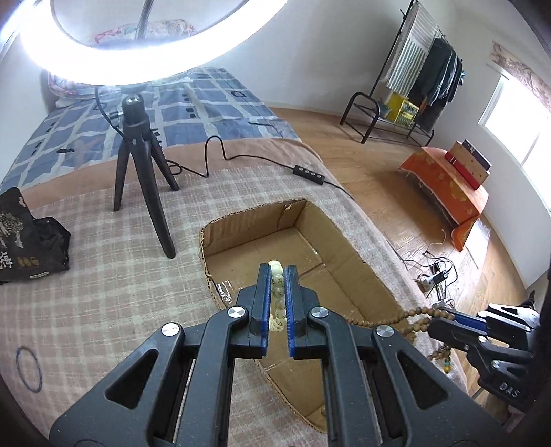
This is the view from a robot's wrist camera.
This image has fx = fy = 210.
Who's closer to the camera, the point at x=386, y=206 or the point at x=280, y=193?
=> the point at x=280, y=193
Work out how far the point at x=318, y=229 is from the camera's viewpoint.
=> 0.301 meters
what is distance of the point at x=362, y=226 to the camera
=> 0.386 meters
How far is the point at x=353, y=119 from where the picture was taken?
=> 1.965 meters
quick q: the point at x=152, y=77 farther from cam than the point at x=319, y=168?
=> no
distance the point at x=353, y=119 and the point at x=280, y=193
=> 2.023 meters
